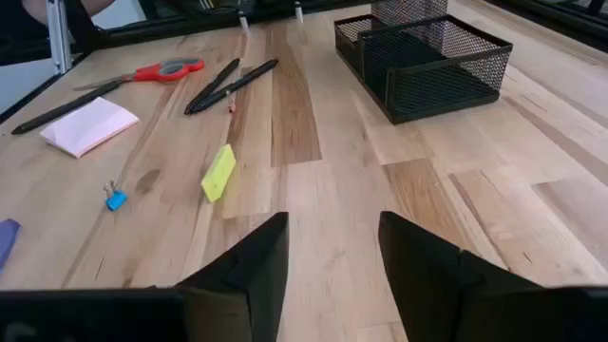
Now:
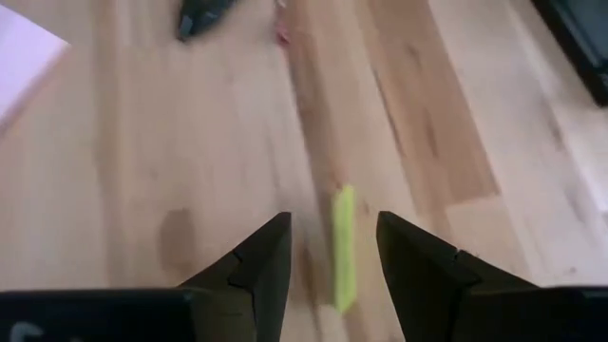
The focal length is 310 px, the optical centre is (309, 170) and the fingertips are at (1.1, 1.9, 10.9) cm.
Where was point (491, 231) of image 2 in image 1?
[311, 173]
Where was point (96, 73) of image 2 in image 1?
[145, 127]
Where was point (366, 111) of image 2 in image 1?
[261, 133]
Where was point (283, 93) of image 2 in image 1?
[224, 129]
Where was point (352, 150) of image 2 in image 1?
[248, 146]
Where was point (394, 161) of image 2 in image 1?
[267, 149]
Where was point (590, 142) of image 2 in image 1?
[383, 137]
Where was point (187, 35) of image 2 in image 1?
[189, 113]
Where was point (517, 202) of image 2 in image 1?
[331, 162]
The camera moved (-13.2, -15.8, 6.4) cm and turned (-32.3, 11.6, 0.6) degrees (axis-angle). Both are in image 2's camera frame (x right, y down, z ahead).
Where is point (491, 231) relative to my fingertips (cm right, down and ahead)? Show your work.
Match in image 1: (311, 173)
Lens distortion: small
With the camera's turn undone = (311, 173) rotated by (32.3, -11.6, -0.6) degrees = (239, -24)
Disparity in y = -24 - 231 = -255 px
Pixels from centre = -24 - 170 = -194 px
Depth = (focal length * move down - pixels from centre * move ahead) / disparity = (310 * (-15.8) - (-194) * 6.4) / (-255) = (-4898 - (-1241.6)) / (-255) = -3656.4 / (-255) = 14.3 cm
Right of the camera = (x - centre x) * depth / focal length = (491 - 309) * 14.3 / 310 = 8.4 cm
Down from the camera = (y - centre y) * depth / focal length = (231 - 170) * 14.3 / 310 = 2.8 cm
From the fingertips = (right, down, depth) - fingertips = (8.4, 2.8, 14.3) - (1.1, 1.9, 10.9) = (7.3, 0.9, 3.4) cm
Between the fingers? no
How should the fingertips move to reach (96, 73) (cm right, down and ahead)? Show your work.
Match in image 1: (145, 127)
Lens distortion: small
With the camera's turn undone = (145, 127) rotated by (32.3, -11.6, -0.6) degrees = (-26, -121)
Disparity in y = -121 - 73 = -194 px
Pixels from centre = -121 - 170 = -291 px
Depth = (focal length * move down - pixels from centre * move ahead) / disparity = (310 * (-15.8) - (-291) * 6.4) / (-194) = (-4898 - (-1862.4)) / (-194) = -3035.6 / (-194) = 15.6 cm
Right of the camera ≈ -10.9 cm
Down from the camera ≈ -5.0 cm
From the fingertips = (right, down, depth) - fingertips = (-10.9, -5.0, 15.6) - (1.1, 1.9, 10.9) = (-12.0, -6.9, 4.7) cm
Between the fingers? no
